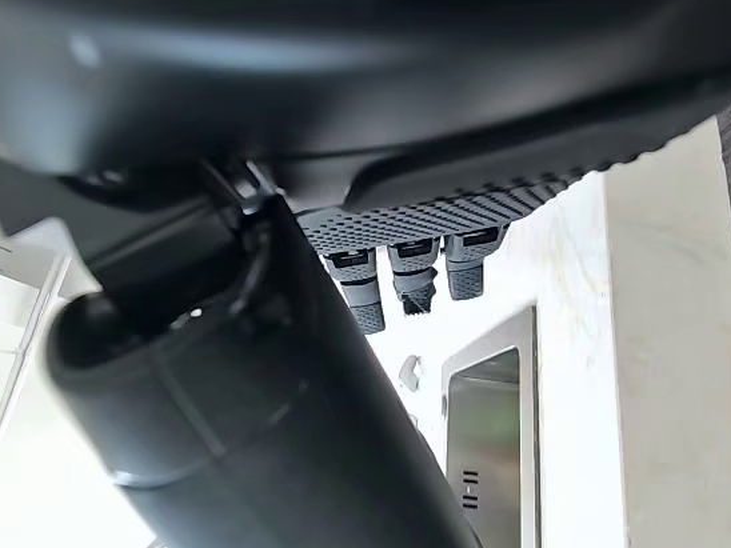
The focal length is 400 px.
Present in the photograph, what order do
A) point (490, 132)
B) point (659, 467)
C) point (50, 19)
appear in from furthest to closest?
1. point (659, 467)
2. point (490, 132)
3. point (50, 19)

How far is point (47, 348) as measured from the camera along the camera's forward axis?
5.7 cm

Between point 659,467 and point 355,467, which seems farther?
point 659,467

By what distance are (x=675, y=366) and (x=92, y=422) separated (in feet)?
0.762

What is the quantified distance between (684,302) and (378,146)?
20.7 centimetres

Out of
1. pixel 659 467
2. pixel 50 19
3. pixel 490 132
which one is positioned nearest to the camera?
pixel 50 19

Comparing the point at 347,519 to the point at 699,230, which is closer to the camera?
the point at 347,519

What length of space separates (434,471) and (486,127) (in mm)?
63

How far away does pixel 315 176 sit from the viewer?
2.69 inches

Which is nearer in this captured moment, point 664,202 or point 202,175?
point 202,175

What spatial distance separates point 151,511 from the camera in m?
0.061

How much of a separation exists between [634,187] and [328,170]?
0.203 meters

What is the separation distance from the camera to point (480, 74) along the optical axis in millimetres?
52

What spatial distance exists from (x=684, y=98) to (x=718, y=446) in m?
0.216

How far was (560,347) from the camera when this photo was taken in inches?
9.14

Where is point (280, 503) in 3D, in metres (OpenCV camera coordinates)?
(-0.013, 0.036, 0.062)

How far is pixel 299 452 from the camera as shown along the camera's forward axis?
6.1 cm

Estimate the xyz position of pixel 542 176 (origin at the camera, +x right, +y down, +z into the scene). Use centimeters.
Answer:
(3.1, -1.7, 7.2)

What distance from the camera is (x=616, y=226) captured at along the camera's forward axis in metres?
0.207

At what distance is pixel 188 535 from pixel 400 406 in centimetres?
4.0

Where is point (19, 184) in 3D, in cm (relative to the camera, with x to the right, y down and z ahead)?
(-4.6, -1.2, 5.3)

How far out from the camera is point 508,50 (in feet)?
0.164

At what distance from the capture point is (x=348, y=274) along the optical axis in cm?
15.1
